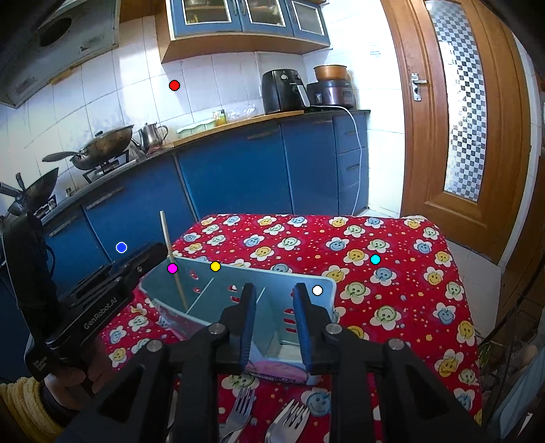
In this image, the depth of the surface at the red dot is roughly 33.8 inches.
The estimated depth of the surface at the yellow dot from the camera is 8.1 inches.
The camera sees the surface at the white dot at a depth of 6.6 inches.
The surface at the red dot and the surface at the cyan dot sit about 50.4 inches from each other.
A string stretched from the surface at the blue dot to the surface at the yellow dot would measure 25.0 inches.
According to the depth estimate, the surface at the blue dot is 23.9 inches from the camera.
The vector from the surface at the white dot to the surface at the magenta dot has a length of 6.6 inches.
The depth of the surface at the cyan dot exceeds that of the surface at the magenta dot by 3.2 inches.
